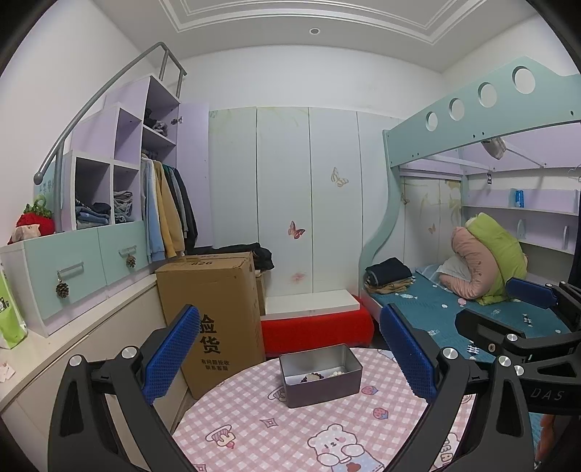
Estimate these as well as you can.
What's the depth to the spot at 219,87, in m? Just the number.
=> 1.46
Give me the depth of the spot at 398,104. Give it in m. Just the number.
=> 1.60
What is the depth value of the spot at 269,300, in m? Just the number.
=> 1.66
Farther one, the spot at 171,163 or the spot at 437,239?
=> spot at 437,239
Depth estimate for the spot at 115,152, please. Give it in m. Just the number.
=> 0.92
